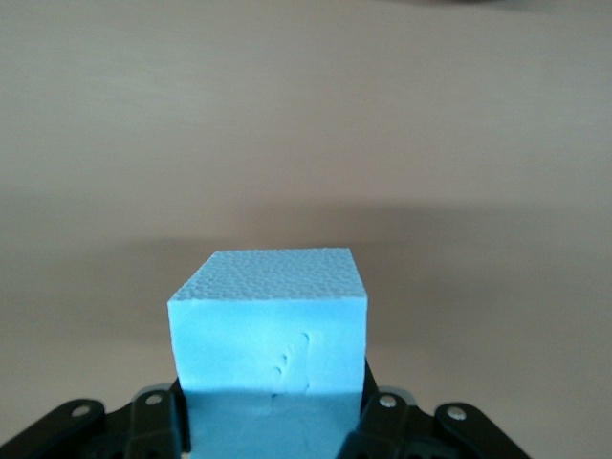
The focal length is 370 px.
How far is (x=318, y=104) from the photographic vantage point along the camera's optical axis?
24.0 cm

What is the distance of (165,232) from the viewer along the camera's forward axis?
253 millimetres

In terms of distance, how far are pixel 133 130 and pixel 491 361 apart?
31.1 cm

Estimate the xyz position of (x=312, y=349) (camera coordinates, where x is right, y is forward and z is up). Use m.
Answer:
(0.001, 0.114, -0.036)

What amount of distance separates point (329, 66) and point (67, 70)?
163 mm

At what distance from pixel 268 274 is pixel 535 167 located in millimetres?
216

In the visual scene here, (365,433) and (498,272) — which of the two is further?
(498,272)

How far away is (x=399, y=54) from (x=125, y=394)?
0.311 meters

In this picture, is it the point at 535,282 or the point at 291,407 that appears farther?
the point at 535,282

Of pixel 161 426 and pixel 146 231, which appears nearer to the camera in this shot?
pixel 161 426

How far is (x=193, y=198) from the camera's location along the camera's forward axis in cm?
24.9

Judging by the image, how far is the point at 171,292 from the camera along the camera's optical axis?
0.263 m

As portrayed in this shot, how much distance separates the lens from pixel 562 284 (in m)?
0.277

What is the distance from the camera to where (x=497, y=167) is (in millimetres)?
255

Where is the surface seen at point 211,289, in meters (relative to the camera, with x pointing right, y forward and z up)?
(-0.032, 0.123, -0.019)

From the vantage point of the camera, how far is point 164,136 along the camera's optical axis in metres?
0.239

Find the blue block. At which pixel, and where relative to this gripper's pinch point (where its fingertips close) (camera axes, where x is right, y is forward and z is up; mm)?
(270, 325), offset (-1, -52, 31)

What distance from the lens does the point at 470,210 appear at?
26.0 centimetres
